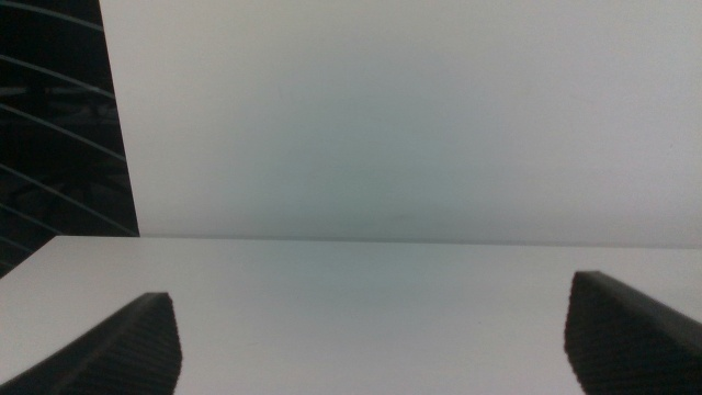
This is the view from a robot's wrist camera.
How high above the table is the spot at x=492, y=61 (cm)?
It's 21.6cm up.
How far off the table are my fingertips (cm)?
The tips are 21.4cm up.
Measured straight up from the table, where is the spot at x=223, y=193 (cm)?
It's 4.5cm up.
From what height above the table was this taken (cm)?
It's 28.5cm up.
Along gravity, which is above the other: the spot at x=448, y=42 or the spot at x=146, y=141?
The spot at x=448, y=42 is higher.
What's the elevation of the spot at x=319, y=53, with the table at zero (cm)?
It's 22.2cm up.
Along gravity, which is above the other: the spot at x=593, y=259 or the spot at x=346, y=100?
It's the spot at x=346, y=100.
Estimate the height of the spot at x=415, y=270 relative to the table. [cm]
Its height is 0.0cm.
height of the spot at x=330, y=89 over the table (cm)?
It's 18.2cm up.
